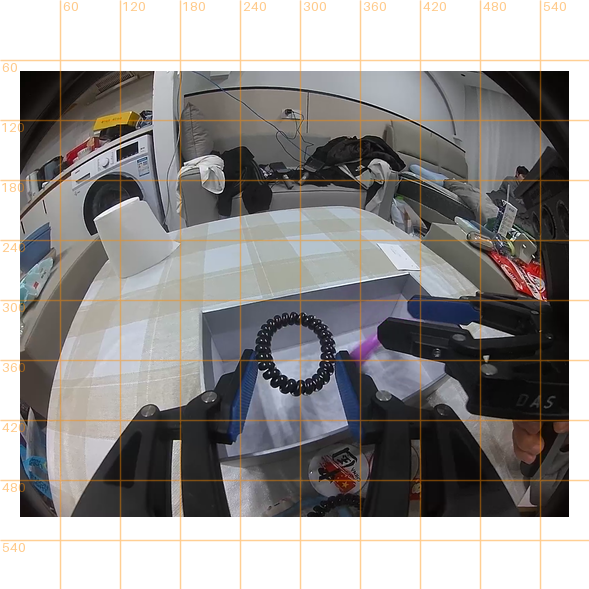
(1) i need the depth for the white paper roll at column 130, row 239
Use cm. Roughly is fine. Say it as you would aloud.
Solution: Twenty-five centimetres.
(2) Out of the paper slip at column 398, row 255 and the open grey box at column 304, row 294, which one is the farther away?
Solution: The paper slip.
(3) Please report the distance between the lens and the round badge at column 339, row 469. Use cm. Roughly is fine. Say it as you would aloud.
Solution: Eleven centimetres.
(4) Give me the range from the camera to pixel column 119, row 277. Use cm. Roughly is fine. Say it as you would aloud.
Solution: Twenty-eight centimetres.
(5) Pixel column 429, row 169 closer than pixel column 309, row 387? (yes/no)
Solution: No.
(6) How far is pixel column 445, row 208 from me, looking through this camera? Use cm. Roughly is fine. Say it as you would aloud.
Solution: One hundred thirty centimetres.
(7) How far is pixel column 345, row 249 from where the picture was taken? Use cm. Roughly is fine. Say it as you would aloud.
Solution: Thirty-four centimetres.
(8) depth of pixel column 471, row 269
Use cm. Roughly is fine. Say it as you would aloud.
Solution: Twenty-nine centimetres.
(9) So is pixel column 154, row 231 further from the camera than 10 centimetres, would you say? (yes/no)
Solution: Yes.
